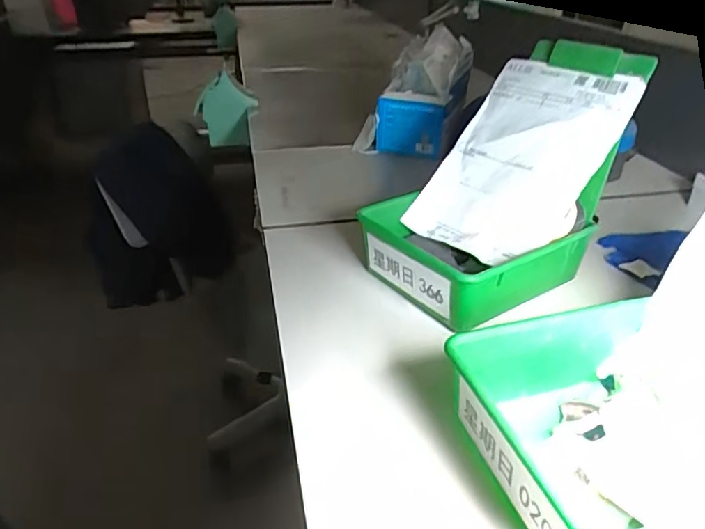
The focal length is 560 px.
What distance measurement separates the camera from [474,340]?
36.3 cm

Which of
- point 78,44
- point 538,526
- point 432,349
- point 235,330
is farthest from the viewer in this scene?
point 78,44

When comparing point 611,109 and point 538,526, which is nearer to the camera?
point 538,526

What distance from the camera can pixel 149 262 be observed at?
3.921 ft

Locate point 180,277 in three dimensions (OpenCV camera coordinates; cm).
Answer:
(-38.6, 2.9, 125.8)

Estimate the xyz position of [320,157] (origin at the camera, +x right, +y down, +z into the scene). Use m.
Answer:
(-0.047, -0.154, 0.805)

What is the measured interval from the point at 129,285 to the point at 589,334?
1.118m

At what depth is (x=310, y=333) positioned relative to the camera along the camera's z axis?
52.6cm

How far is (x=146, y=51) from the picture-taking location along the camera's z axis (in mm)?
2148

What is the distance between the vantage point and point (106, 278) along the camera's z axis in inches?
52.83

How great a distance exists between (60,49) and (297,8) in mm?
1157

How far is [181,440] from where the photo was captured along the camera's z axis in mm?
1270

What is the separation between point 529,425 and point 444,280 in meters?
0.128

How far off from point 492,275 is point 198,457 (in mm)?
1055

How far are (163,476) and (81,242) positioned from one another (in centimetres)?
63.3

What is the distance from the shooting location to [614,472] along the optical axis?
1.088 ft

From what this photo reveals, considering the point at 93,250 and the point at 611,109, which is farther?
the point at 93,250

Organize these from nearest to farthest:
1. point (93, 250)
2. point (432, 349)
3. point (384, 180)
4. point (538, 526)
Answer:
point (538, 526) < point (432, 349) < point (384, 180) < point (93, 250)

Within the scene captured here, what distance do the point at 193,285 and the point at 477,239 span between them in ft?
3.038

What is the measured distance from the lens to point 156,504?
129.1 centimetres

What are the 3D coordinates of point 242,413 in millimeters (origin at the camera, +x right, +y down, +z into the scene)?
(-274, 370, 1390)

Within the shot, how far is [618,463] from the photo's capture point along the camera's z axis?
0.331 metres

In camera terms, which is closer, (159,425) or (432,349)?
(432,349)
